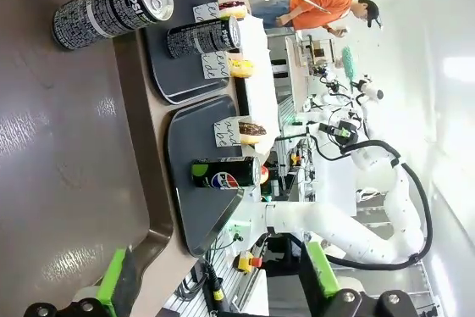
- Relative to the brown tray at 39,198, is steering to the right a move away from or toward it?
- Away from.
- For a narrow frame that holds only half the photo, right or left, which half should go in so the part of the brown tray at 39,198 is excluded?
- Right.
